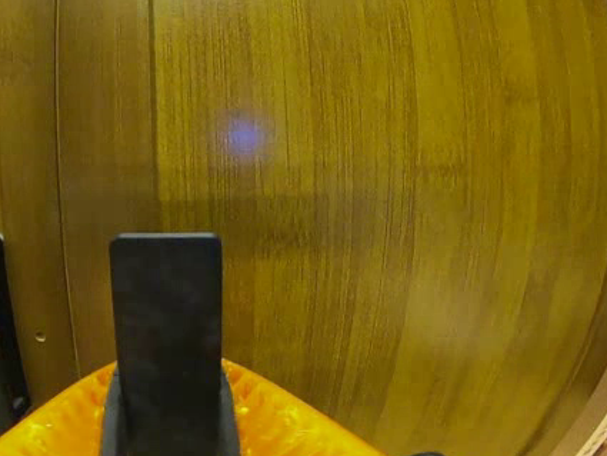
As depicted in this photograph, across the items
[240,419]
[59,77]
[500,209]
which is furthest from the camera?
[500,209]

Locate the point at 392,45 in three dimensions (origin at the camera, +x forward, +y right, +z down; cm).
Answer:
(17.4, 4.1, -8.2)

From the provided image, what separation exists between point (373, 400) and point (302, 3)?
0.21 metres

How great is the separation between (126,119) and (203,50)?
4.3 centimetres

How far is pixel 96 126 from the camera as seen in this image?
0.494 feet

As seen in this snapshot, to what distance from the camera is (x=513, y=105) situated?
193mm

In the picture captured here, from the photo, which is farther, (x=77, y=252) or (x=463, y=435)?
(x=463, y=435)

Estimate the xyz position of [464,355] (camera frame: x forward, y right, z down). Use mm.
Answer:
(227, 90, 78)

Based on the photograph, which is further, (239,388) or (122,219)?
(122,219)

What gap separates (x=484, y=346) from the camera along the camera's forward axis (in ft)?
0.75

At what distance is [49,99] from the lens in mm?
153

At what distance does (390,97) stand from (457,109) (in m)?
0.03

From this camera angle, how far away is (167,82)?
160mm

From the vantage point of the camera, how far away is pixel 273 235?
18.6 centimetres

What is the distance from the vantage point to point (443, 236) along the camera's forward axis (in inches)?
7.99

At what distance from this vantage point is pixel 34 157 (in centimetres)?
15.8

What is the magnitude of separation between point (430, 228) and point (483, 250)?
35 mm

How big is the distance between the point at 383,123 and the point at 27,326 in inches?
7.25

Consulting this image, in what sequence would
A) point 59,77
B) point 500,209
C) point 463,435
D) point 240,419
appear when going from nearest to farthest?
point 240,419, point 59,77, point 500,209, point 463,435

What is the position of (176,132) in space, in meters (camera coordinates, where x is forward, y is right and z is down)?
(0.166, -0.048, -0.041)

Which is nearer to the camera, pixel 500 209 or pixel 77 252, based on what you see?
pixel 77 252

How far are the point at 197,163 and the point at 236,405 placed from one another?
10.2cm

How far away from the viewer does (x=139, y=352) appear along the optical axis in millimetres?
127
